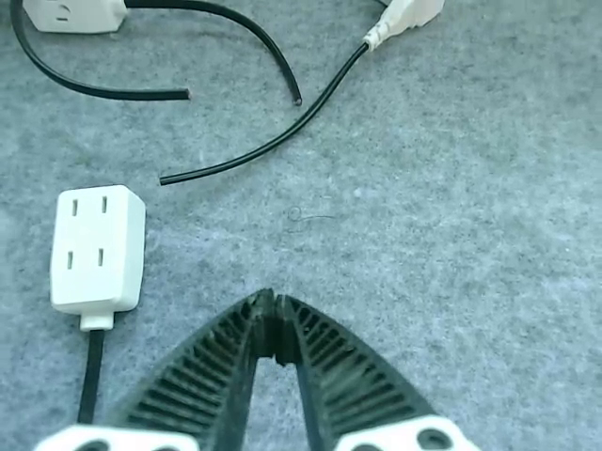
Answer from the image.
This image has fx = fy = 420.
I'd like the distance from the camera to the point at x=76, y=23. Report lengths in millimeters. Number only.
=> 231
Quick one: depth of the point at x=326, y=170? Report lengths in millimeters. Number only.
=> 200
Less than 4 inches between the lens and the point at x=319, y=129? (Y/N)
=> N
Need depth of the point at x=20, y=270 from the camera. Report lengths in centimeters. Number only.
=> 18.0
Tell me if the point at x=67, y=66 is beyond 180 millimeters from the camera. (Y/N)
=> Y
